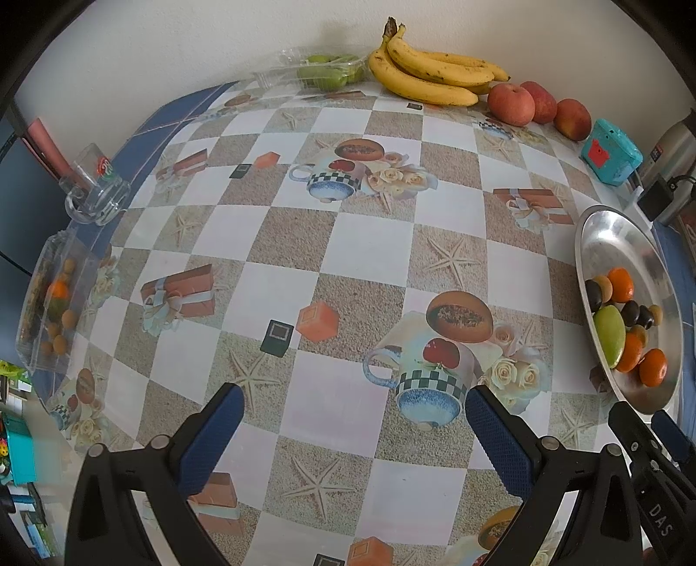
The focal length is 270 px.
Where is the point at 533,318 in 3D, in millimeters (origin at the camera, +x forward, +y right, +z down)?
(180, 146, 10)

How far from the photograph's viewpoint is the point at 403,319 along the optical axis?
186mm

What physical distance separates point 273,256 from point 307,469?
0.164m

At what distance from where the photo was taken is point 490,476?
0.466ft

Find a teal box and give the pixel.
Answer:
(611, 153)

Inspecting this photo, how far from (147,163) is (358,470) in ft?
1.671

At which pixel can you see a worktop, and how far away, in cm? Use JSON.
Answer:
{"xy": [357, 244], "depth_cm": 21.0}

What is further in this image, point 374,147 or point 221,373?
point 374,147

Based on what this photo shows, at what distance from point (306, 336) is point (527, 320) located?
0.172m

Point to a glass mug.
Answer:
(96, 187)

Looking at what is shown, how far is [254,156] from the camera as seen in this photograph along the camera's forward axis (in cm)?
26.1

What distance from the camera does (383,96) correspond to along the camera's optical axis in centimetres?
30.0

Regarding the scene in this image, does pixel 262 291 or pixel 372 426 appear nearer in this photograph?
pixel 372 426

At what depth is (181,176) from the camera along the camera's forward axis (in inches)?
10.43

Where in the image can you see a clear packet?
(331,72)

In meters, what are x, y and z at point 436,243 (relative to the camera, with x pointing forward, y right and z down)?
(0.207, 0.069, -0.052)

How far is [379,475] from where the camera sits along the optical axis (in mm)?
150

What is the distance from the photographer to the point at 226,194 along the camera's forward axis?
0.242m

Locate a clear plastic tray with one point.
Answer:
(48, 296)

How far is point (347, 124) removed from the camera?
26.8cm

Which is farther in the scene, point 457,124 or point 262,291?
point 457,124

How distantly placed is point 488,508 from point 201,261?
0.312m

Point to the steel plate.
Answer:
(609, 235)
